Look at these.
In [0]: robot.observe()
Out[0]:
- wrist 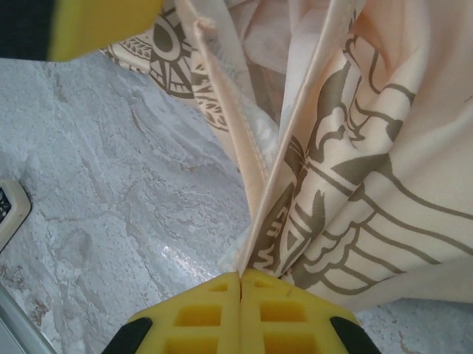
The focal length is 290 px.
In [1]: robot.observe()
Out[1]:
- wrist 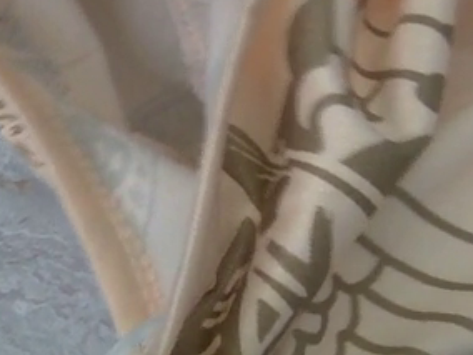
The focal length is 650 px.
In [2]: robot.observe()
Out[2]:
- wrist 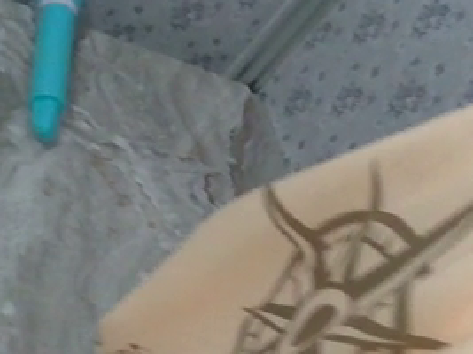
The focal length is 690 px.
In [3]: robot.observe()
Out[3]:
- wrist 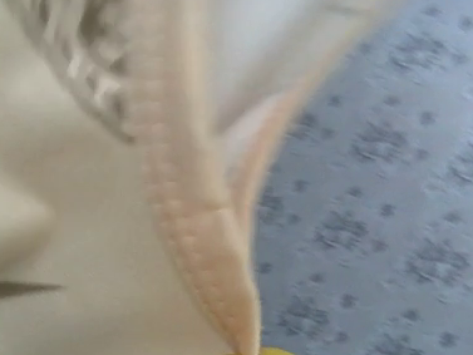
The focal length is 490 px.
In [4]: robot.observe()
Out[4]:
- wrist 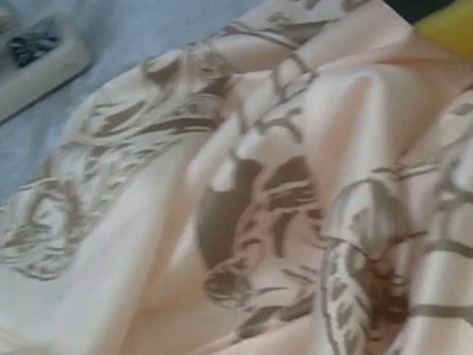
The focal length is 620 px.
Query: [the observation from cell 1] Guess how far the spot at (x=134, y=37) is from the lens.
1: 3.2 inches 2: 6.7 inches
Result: 2
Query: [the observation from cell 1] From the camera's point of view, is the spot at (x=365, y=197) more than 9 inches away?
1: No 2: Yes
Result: 1
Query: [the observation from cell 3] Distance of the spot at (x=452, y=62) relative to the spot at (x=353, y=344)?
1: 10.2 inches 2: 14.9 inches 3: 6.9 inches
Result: 1
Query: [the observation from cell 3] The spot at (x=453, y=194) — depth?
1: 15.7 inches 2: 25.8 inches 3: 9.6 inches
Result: 1
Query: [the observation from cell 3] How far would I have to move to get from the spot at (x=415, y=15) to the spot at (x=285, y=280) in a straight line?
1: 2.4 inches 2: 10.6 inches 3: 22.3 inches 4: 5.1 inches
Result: 2
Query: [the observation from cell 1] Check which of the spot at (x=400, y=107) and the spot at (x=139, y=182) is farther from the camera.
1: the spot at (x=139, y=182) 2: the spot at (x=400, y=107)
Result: 1
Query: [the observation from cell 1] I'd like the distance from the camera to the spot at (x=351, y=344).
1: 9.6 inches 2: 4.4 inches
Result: 2
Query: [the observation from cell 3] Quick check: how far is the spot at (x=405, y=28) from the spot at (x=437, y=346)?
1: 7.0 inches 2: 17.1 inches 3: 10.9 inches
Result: 3
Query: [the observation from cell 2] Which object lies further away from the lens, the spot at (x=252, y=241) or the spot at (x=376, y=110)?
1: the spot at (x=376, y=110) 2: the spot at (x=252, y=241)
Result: 1
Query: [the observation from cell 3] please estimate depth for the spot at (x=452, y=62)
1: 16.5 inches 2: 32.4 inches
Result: 1
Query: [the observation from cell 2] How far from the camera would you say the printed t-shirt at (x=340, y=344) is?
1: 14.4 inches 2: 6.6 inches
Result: 2
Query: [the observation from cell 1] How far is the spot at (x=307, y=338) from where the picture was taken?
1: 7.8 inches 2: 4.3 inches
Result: 2
